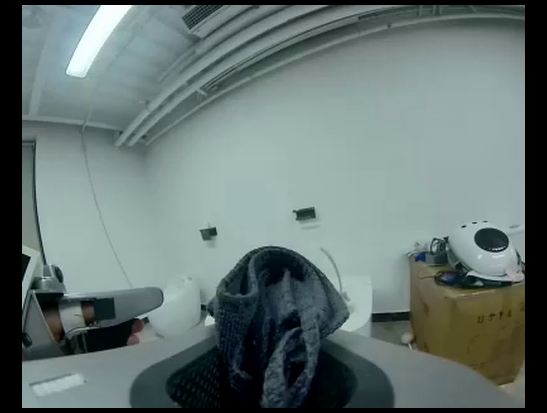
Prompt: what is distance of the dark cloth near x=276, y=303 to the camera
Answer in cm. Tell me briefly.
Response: Close to 8 centimeters.

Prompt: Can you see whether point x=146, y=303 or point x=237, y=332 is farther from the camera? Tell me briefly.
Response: It would be point x=146, y=303.

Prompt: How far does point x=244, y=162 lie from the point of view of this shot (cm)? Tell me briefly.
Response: Looks like 194 centimeters.

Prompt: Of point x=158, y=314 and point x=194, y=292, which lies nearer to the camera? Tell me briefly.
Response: It's point x=158, y=314.

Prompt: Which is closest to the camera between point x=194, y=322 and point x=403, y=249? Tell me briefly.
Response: The closer one is point x=403, y=249.

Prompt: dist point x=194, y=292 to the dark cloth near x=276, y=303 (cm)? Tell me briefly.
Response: They're about 236 centimeters apart.

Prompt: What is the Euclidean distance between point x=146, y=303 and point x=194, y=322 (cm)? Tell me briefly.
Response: About 230 centimeters, straight-line.

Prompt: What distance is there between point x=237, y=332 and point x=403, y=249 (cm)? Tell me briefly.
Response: Around 173 centimeters, point to point.

